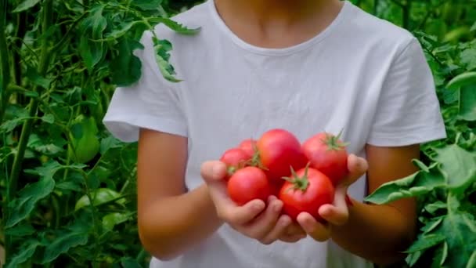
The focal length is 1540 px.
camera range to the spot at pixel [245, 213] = 1.97 meters
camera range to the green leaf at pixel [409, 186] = 2.02 meters
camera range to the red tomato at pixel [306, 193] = 1.95 meters
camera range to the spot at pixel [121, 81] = 2.40 meters
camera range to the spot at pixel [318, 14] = 2.42 meters
